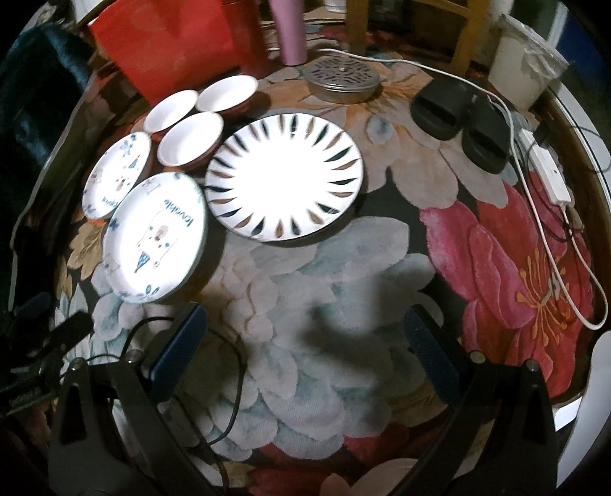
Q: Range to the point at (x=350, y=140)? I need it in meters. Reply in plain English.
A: Estimated at 0.283 m.
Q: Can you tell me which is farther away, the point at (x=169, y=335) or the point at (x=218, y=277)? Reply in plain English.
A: The more distant is the point at (x=218, y=277).
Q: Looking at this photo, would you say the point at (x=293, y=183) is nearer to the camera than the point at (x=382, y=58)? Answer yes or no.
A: Yes
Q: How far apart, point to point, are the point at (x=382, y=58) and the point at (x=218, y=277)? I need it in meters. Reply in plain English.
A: approx 0.589 m
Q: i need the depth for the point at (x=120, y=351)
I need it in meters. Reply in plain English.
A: I'd estimate 0.240 m.
